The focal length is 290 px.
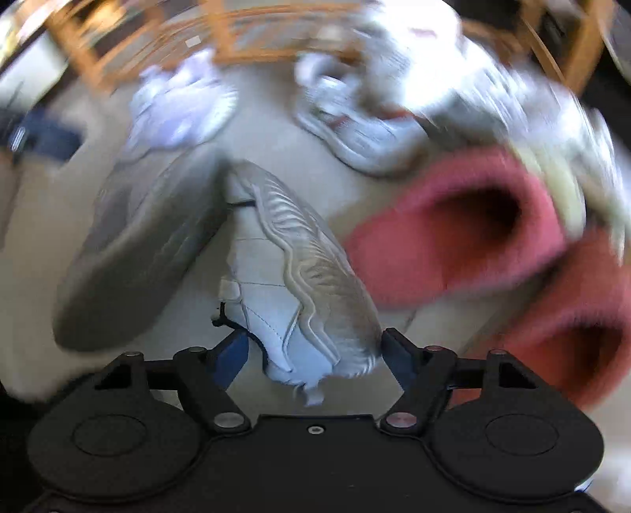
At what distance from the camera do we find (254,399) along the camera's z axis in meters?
0.17

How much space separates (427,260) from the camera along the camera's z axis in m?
0.17

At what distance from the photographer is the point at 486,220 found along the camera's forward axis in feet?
0.56

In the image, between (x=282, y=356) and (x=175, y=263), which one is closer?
(x=282, y=356)

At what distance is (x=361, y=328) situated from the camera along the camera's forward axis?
12.1cm

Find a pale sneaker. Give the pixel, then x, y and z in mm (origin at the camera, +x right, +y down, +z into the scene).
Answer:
(300, 272), at (-6, 4, 120)

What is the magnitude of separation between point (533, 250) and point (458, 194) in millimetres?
64

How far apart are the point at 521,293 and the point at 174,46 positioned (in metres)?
0.62

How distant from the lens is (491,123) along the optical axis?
188 millimetres

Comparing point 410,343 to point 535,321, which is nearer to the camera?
point 410,343

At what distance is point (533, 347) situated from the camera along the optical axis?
0.459 feet

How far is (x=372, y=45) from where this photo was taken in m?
0.17

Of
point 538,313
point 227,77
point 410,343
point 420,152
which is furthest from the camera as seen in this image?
point 227,77

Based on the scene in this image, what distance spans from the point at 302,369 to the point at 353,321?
29 millimetres

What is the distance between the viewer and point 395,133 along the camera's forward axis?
20.8cm

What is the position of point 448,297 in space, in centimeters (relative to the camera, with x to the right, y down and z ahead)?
(9.0, 2.4, 18.6)

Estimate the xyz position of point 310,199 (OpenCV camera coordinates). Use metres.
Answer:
(-0.004, -0.051, 0.232)

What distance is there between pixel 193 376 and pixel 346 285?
7.4cm
